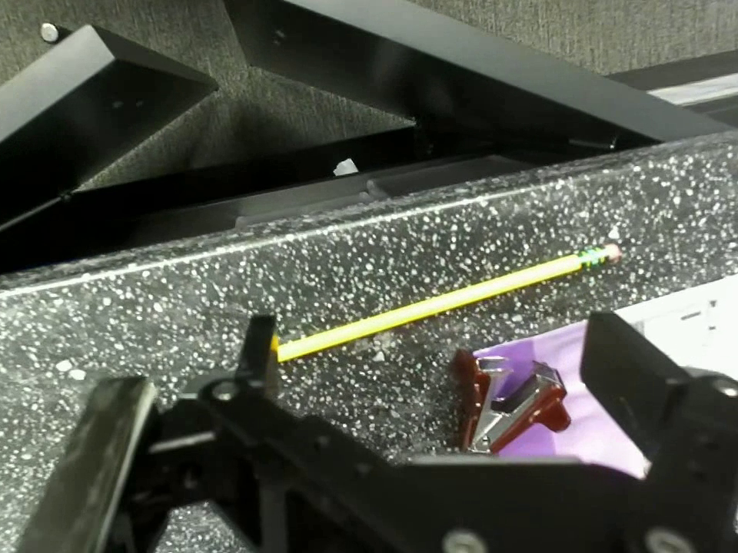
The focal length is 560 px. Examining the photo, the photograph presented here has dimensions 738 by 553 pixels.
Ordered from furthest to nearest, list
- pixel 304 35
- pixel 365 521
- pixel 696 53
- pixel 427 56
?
pixel 696 53 > pixel 304 35 > pixel 427 56 > pixel 365 521

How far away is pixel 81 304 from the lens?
242 mm

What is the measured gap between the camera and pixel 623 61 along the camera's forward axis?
1101mm

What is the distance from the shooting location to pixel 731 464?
91mm

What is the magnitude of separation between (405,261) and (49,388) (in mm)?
173

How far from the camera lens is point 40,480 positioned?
259 mm

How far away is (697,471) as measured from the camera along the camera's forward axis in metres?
0.088

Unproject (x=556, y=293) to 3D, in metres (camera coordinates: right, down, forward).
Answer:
(0.091, 0.009, 0.283)

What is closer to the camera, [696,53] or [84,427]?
[84,427]

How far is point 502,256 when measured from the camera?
272 millimetres

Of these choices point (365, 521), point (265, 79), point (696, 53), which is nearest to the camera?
point (365, 521)

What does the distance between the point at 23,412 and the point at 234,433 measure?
0.203m

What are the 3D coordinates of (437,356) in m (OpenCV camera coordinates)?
(0.033, 0.040, 0.281)

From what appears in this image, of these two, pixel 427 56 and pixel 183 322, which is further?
pixel 427 56

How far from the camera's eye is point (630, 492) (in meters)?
0.081

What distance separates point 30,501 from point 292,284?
0.165 metres

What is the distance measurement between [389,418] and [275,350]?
0.162m

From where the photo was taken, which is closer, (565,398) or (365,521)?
(365,521)

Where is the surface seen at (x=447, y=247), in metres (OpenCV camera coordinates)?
(0.036, -0.013, 0.266)

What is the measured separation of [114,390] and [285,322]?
0.523ft

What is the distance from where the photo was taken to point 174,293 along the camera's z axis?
249mm

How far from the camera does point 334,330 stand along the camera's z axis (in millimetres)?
265

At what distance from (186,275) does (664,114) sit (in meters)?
0.255
